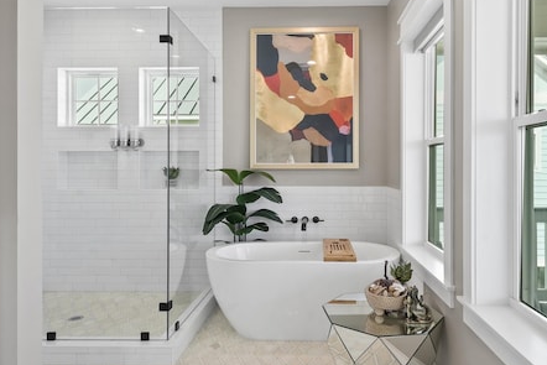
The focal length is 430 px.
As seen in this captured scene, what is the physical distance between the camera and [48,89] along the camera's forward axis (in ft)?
9.49

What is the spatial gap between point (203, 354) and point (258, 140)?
179cm

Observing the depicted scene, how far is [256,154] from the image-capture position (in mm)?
3792

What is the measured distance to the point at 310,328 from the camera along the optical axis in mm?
2842

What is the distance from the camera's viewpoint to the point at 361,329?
189cm

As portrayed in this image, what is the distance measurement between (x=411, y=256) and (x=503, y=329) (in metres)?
1.27

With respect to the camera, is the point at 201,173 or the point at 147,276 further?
the point at 201,173

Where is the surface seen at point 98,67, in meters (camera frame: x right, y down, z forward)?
(-1.11, -0.74, 2.85)

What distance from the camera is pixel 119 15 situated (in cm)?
280

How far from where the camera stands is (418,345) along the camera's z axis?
6.10 ft

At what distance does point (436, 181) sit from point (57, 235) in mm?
2473

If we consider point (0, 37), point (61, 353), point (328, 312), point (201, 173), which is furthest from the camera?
point (201, 173)

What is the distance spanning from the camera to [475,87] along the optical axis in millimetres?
1614

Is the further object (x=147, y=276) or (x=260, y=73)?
(x=260, y=73)

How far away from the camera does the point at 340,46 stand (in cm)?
366

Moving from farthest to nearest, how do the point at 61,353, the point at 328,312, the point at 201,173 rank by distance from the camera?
the point at 201,173 → the point at 61,353 → the point at 328,312

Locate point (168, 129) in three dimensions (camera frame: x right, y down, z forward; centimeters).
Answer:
(-68, -35, 292)

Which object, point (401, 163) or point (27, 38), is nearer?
point (27, 38)

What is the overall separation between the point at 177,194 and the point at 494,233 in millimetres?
2014

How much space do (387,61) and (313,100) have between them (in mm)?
718

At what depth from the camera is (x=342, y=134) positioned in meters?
3.70

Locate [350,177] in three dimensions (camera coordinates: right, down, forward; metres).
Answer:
(0.68, -0.05, 3.75)

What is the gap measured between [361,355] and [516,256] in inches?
30.6
